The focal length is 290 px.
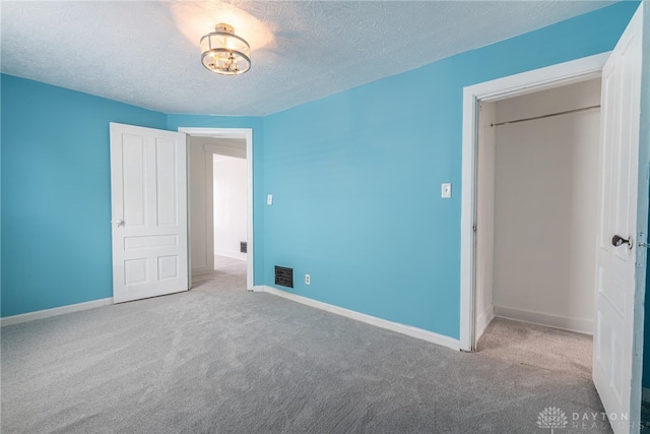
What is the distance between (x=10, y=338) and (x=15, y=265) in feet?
2.39

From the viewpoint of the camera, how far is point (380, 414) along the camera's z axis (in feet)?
5.22

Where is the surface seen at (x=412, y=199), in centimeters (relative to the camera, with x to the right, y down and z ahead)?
(78, -15, 257)

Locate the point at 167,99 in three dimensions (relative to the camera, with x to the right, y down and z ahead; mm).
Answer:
(-1800, -1343, 3309)

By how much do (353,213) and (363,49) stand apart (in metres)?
1.47

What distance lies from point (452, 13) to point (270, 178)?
2.68 metres

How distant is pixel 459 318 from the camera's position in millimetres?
2326

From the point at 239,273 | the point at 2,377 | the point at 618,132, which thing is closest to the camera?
the point at 618,132

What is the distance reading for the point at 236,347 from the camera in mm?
2350

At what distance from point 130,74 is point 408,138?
2.63 metres

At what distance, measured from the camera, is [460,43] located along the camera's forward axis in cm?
214

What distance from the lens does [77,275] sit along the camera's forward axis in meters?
3.20

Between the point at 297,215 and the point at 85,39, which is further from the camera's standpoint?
the point at 297,215

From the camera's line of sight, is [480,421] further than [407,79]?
No

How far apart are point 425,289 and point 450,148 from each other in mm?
1197

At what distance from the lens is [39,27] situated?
1.98 metres

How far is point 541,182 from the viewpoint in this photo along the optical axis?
2.84 meters

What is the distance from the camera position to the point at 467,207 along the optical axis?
2258 millimetres

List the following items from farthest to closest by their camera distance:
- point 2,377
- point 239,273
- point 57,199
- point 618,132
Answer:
point 239,273
point 57,199
point 2,377
point 618,132

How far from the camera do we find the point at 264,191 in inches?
156

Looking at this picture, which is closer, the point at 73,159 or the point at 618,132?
the point at 618,132

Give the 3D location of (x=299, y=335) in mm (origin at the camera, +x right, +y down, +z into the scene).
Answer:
(-230, 1055, 2578)

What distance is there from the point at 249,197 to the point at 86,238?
1853mm
